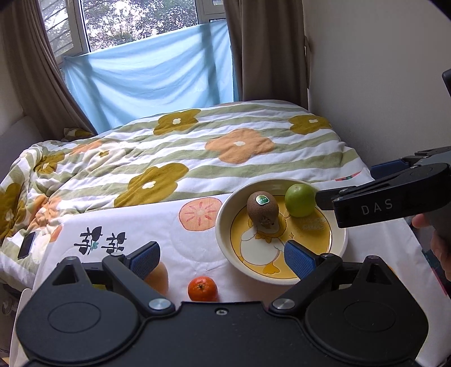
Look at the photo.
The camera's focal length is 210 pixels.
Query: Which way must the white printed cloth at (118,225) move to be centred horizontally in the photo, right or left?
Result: right
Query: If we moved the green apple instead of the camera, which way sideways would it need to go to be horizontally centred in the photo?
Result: left
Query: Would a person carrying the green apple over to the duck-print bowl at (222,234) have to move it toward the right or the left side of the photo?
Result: left
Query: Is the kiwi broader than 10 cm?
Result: no
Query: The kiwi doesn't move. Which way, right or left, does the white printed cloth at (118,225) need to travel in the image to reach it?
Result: right
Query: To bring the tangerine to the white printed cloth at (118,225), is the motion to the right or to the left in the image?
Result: left
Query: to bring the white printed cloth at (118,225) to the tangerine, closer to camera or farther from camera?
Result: closer
